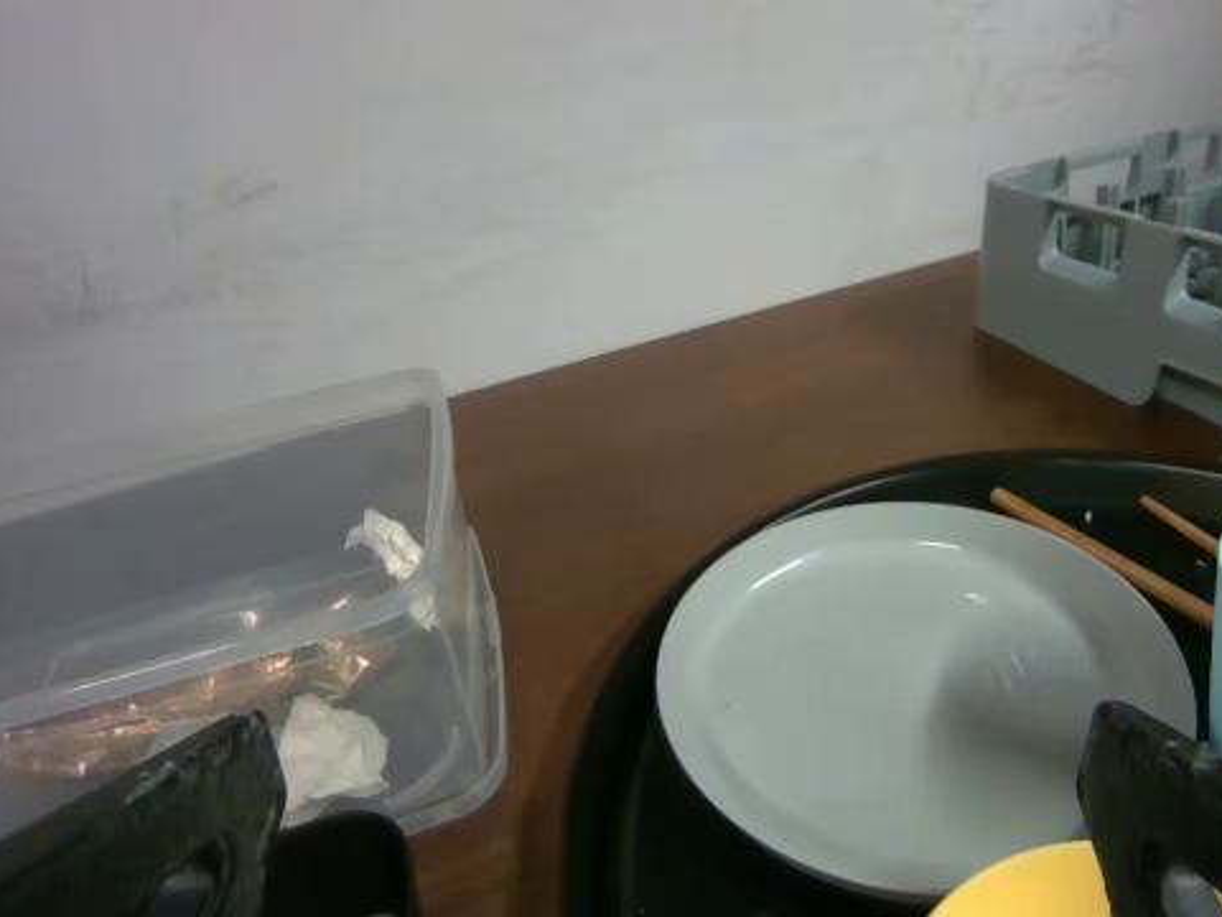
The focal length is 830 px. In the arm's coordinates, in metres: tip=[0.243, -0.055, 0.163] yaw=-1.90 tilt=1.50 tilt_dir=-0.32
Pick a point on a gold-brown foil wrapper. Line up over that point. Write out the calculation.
Gold-brown foil wrapper: at (92, 739)
Going straight down, the gripper lands: below the picture
Gap right in the picture ≈ -0.253 m
Gap up in the picture ≈ 0.152 m
Picture right, in the arm's axes = (cos(yaw), sin(yaw)) = (cos(-1.90), sin(-1.90)) = (-0.323, -0.946)
Picture up, in the arm's axes = (-sin(yaw), cos(yaw)) = (0.946, -0.323)
Move = gap right · picture right + gap up · picture up = -0.253 · (-0.323, -0.946) + 0.152 · (0.946, -0.323) = (0.226, 0.190) m
Target = tip + move = (0.243, -0.055) + (0.226, 0.190) = (0.469, 0.135) m
Distance to move = √(0.226² + 0.190²) = 0.295 m
Already lined up (within 0.02 m)? 0.295 ≥ 0.02, so no
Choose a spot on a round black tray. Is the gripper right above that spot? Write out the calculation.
Round black tray: at (665, 862)
Going straight down, the gripper lands: below the picture
Gap right in the picture ≈ -0.030 m
Gap up in the picture ≈ 0.102 m
Picture right, in the arm's axes = (cos(yaw), sin(yaw)) = (cos(-1.90), sin(-1.90)) = (-0.323, -0.946)
Picture up, in the arm's axes = (-sin(yaw), cos(yaw)) = (0.946, -0.323)
Move = gap right · picture right + gap up · picture up = -0.030 · (-0.323, -0.946) + 0.102 · (0.946, -0.323) = (0.106, -0.005) m
Target = tip + move = (0.243, -0.055) + (0.106, -0.005) = (0.349, -0.060) m
Distance to move = √(0.106² + (-0.005)²) = 0.106 m
Lined up (within 0.02 m)? 0.106 ≥ 0.02, so no
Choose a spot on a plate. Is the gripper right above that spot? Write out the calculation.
Plate: at (902, 640)
Going straight down, the gripper lands: below the picture
Gap right in the picture ≈ 0.066 m
Gap up in the picture ≈ 0.191 m
Picture right, in the arm's axes = (cos(yaw), sin(yaw)) = (cos(-1.90), sin(-1.90)) = (-0.323, -0.946)
Picture up, in the arm's axes = (-sin(yaw), cos(yaw)) = (0.946, -0.323)
Move = gap right · picture right + gap up · picture up = 0.066 · (-0.323, -0.946) + 0.191 · (0.946, -0.323) = (0.159, -0.124) m
Target = tip + move = (0.243, -0.055) + (0.159, -0.124) = (0.402, -0.179) m
Distance to move = √(0.159² + (-0.124)²) = 0.202 m
Lined up (within 0.02 m)? 0.202 ≥ 0.02, so no
